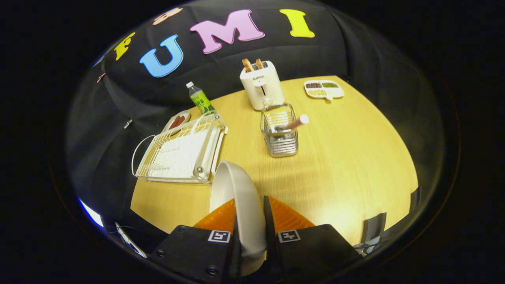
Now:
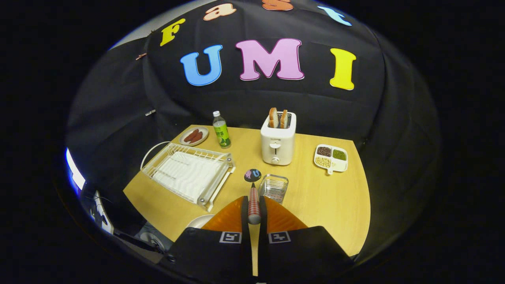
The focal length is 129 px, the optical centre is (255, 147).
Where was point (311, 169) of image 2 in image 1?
[309, 102]
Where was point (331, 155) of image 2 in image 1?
[322, 86]
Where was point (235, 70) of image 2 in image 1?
[196, 48]
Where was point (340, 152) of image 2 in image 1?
[329, 83]
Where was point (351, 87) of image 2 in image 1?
[312, 35]
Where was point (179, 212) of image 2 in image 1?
[184, 202]
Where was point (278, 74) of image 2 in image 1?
[239, 38]
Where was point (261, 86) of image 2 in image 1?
[226, 53]
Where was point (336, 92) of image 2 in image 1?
[300, 41]
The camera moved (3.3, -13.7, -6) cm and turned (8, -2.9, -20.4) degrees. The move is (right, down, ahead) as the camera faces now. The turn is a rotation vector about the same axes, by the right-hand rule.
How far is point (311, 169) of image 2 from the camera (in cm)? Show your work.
Same point in image 1: (309, 102)
Lens distortion: too large to triangulate
Estimated depth ≈ 45.3 cm
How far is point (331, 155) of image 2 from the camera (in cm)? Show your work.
Same point in image 1: (322, 86)
Lens distortion: too large to triangulate
Estimated depth ≈ 46.9 cm
